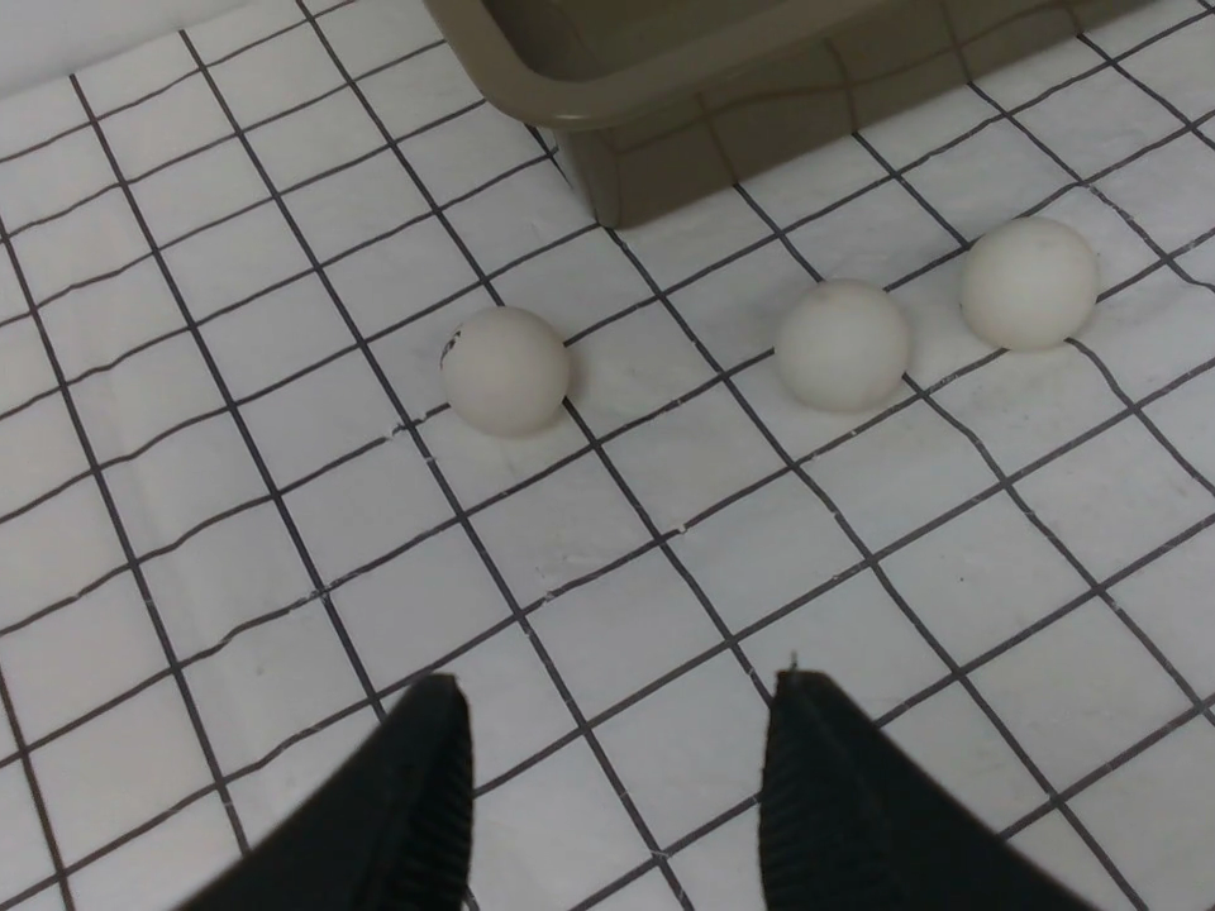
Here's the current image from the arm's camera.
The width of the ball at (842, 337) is 3.9 cm.
